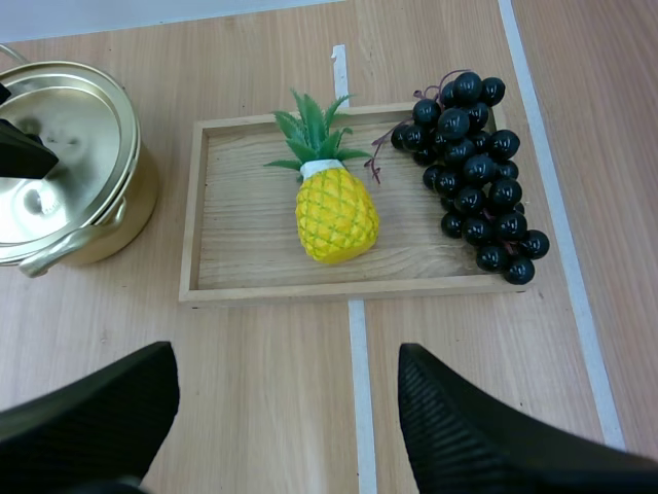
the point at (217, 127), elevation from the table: 23 mm
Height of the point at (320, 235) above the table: 60 mm
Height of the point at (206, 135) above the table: 15 mm
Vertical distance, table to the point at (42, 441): 243 mm
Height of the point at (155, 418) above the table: 203 mm
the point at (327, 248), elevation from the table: 56 mm
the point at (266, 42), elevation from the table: 0 mm
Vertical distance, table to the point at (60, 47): 0 mm
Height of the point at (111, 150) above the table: 71 mm
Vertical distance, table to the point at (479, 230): 46 mm
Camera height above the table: 308 mm
